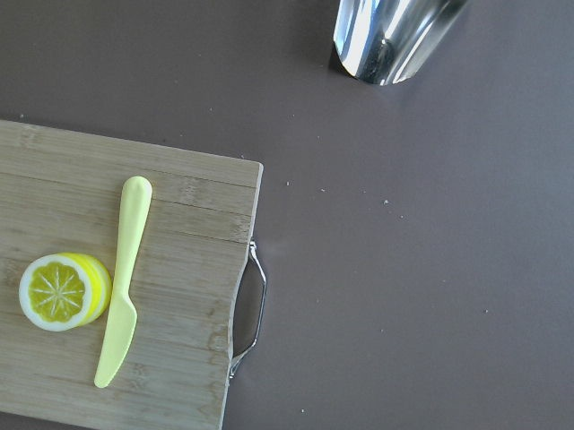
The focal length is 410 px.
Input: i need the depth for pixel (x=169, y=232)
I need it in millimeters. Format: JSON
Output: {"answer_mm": 327}
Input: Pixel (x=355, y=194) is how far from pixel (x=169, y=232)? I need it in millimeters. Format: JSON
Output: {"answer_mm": 151}
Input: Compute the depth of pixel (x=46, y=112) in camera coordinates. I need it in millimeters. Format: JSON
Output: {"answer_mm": 341}
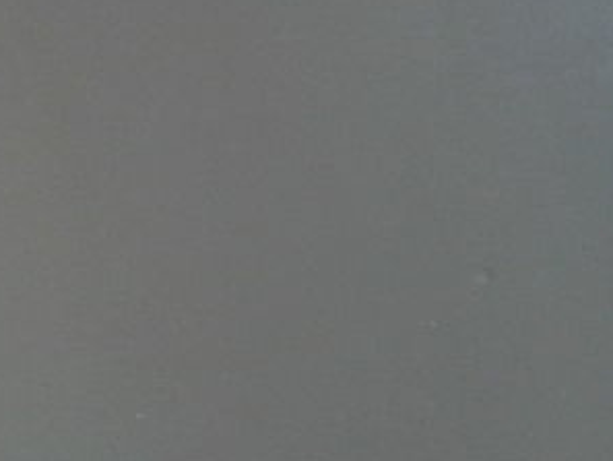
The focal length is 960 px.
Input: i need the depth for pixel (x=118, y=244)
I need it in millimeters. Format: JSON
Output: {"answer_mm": 312}
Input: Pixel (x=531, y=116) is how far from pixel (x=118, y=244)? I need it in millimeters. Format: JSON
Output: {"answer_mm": 147}
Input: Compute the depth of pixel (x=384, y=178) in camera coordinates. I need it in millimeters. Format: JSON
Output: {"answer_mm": 329}
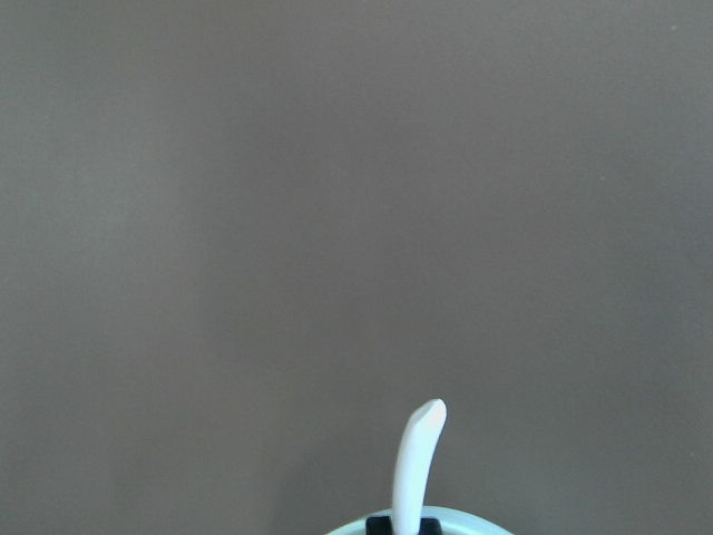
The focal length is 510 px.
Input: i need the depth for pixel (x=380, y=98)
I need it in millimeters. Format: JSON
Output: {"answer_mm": 253}
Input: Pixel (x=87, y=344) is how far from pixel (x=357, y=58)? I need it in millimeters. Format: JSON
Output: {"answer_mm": 232}
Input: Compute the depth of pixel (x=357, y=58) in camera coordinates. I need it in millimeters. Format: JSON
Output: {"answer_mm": 259}
